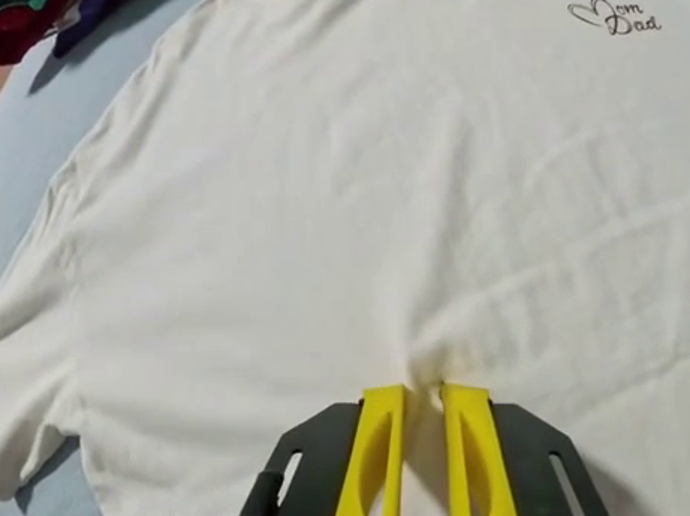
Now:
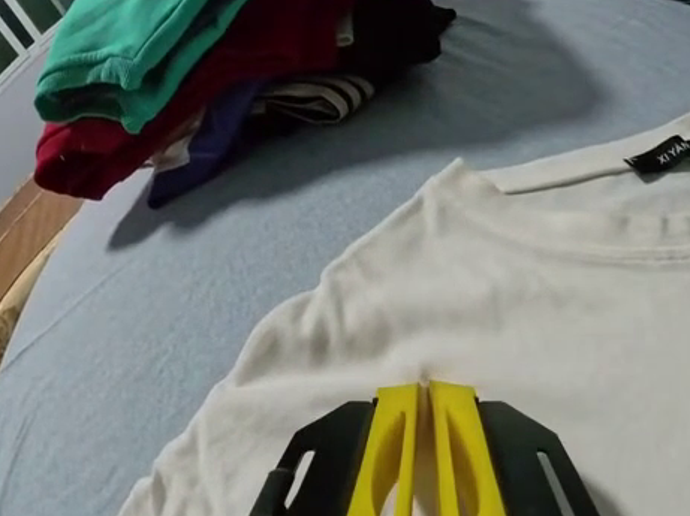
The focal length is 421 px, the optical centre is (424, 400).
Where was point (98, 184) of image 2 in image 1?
[18, 52]
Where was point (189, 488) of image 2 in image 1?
[67, 193]
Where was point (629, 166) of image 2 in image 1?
out of view
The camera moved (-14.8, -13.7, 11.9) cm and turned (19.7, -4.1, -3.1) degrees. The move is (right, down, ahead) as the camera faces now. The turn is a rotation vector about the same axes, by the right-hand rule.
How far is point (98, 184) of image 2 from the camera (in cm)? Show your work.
Same point in image 1: (18, 52)
Lens distortion: too large to triangulate
Estimated depth ≈ 30.1 cm
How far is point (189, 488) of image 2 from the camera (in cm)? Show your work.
Same point in image 1: (67, 193)
Lens distortion: too large to triangulate
Estimated depth ≈ 20.0 cm
